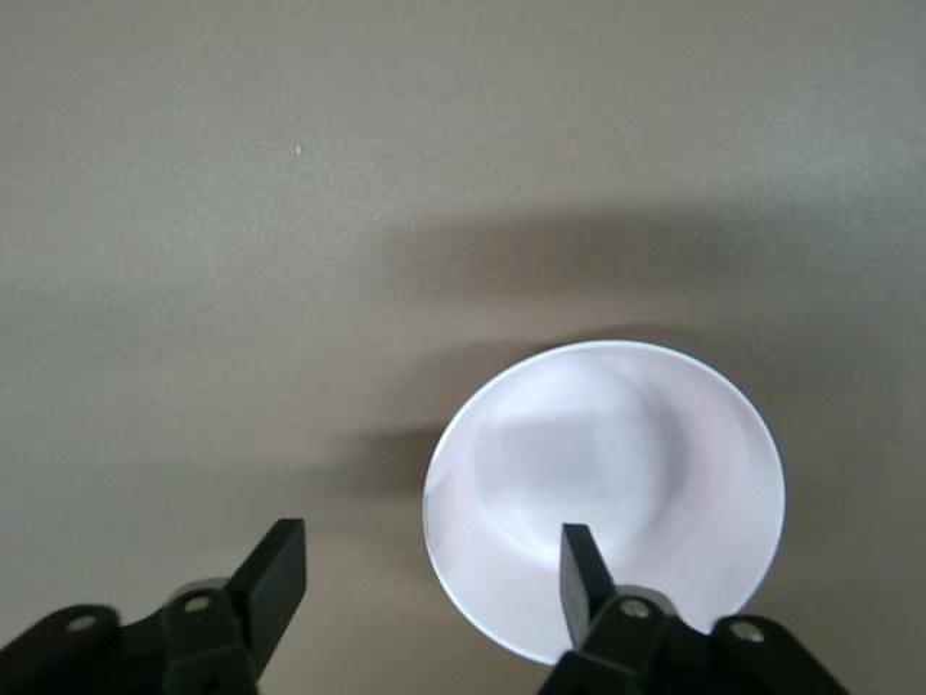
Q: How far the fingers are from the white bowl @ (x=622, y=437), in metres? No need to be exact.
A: about 0.10 m
